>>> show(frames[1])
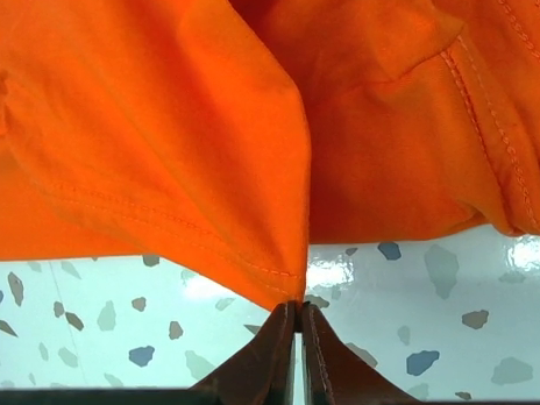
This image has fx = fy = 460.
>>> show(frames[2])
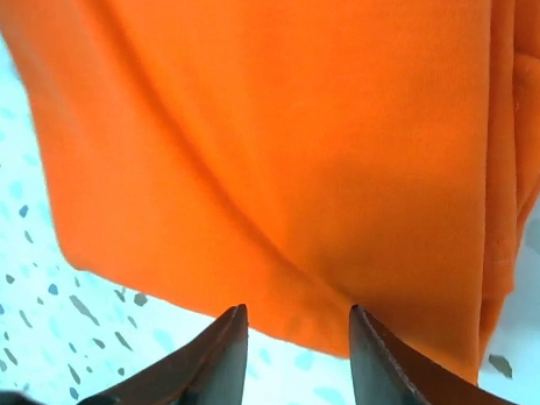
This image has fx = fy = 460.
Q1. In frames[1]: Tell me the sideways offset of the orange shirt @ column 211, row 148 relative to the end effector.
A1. 1.2 inches to the left.

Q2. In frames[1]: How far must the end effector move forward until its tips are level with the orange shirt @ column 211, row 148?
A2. Estimated 2.2 inches.

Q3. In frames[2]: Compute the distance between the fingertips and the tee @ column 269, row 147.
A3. My estimate: 2.2 inches.

